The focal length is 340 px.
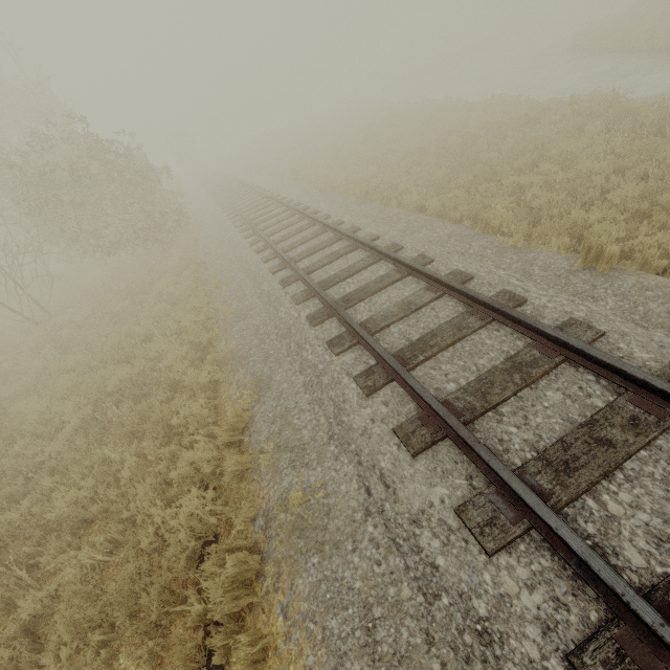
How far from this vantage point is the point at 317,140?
28.2 metres

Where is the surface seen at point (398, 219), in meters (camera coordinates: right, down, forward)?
(1.62, -2.96, 8.56)

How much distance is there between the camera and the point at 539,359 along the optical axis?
142 inches

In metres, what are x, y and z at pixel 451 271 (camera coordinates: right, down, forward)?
(1.92, -1.04, 5.50)

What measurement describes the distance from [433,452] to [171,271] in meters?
12.3

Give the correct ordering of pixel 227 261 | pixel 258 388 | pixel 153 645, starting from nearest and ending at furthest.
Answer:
pixel 153 645 → pixel 258 388 → pixel 227 261

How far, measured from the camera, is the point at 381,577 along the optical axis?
108 inches

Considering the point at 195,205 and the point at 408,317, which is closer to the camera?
the point at 408,317

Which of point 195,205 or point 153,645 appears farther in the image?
point 195,205

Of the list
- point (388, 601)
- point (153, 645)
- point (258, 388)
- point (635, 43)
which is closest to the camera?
point (388, 601)

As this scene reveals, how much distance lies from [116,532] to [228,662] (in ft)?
7.33

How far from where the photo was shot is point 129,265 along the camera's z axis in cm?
1675

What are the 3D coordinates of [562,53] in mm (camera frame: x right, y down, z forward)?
(15920, -19652, 23422)

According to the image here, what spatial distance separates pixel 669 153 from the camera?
6.71 meters

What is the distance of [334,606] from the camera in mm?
2701

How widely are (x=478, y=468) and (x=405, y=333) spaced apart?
221 centimetres

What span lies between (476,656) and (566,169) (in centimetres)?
951

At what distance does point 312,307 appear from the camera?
246 inches

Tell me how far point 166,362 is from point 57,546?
3350mm

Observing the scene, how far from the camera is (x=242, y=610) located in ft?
11.0

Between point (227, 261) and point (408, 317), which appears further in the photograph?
point (227, 261)

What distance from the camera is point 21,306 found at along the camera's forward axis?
12.2 m
